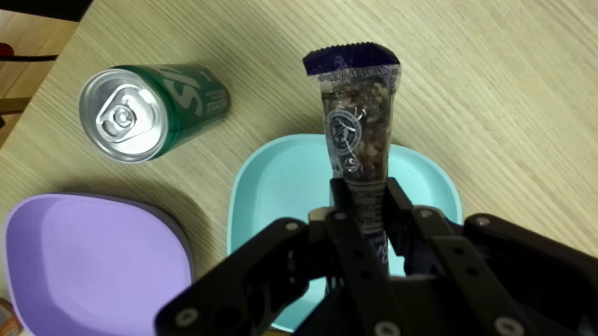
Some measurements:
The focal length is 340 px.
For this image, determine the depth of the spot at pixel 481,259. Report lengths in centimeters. approx. 9.2cm
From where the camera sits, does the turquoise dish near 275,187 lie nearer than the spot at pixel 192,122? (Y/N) N
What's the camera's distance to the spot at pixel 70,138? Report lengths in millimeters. approx. 316mm
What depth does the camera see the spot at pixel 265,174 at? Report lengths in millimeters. approx. 301mm
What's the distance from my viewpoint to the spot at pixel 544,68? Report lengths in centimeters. approx. 25.7cm
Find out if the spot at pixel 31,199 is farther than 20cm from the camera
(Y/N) Y
